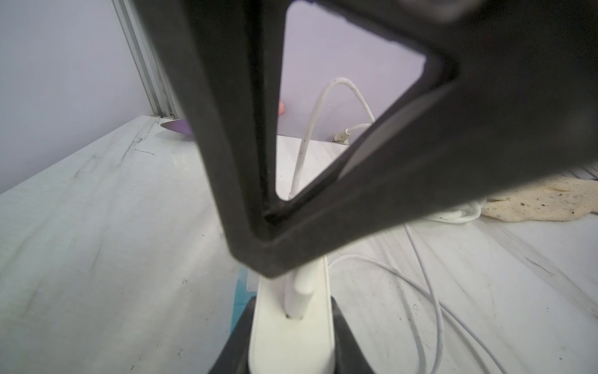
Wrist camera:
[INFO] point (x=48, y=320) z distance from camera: 13.8 centimeters
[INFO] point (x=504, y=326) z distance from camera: 15.3 centimeters
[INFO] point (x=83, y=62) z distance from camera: 31.4 centimeters
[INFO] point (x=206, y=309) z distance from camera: 14.9 centimeters
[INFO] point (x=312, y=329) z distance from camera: 7.2 centimeters
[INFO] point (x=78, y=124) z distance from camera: 31.0 centimeters
